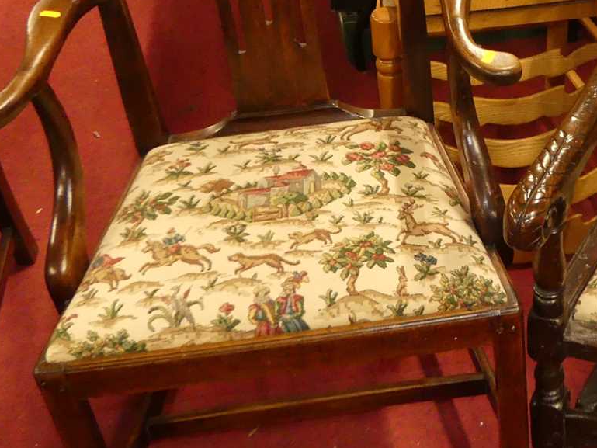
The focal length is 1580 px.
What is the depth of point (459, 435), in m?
2.25
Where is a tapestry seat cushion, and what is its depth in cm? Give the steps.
Pixel: (282, 243)
Edges: (83, 281), (463, 208)
Apparent size = √((463 − 83)² + (281 − 208)²) = 387 px
True size ≈ 47.3 cm
Depth = focal length × true size / apparent size = 1580 × 47.3 / 387 = 193.1 cm
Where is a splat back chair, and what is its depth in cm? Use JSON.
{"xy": [265, 173], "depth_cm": 204.4}
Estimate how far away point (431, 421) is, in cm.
227.8
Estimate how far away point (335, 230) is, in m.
1.95
